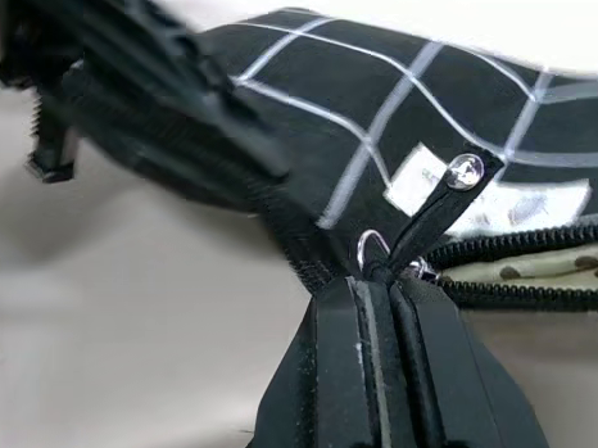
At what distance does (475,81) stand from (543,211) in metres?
0.06

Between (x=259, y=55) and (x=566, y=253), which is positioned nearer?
(x=566, y=253)

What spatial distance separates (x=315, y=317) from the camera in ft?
0.25

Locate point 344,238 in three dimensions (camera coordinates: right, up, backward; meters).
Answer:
(0.010, -0.003, -0.113)

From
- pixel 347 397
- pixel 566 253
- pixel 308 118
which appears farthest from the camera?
pixel 308 118

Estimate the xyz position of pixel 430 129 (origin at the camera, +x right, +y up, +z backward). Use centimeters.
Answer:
(3.8, 2.7, -14.5)

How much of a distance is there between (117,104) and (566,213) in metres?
0.11

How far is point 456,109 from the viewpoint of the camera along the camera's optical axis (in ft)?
0.49

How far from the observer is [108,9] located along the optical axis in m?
0.12

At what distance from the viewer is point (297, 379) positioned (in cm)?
6.7

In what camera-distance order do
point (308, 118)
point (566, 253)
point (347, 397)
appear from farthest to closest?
point (308, 118) → point (566, 253) → point (347, 397)

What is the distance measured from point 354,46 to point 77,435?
0.469ft

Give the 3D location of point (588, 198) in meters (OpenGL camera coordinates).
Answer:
(0.077, 0.007, -0.131)

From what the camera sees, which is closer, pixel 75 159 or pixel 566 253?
pixel 566 253

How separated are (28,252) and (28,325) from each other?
0.094 ft

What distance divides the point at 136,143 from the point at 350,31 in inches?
3.73

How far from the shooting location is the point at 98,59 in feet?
0.39

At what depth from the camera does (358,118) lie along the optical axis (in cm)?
14.3

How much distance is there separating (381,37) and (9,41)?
11.2 centimetres

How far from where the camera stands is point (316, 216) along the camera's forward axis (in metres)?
0.12

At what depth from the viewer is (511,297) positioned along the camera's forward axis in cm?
10.1

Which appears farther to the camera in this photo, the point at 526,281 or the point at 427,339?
the point at 526,281

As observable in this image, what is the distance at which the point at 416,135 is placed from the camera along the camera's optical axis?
14.2 centimetres
